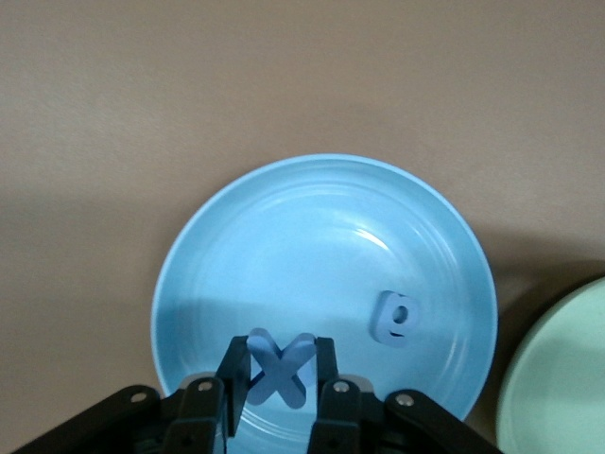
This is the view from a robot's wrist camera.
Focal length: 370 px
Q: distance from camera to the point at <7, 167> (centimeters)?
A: It's roughly 21.3 cm from the lens.
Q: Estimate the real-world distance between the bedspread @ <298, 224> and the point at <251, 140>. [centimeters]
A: I'd need a view that shows the bedspread, and this one doesn't.
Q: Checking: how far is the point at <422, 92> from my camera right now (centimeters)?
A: About 22.4 cm.
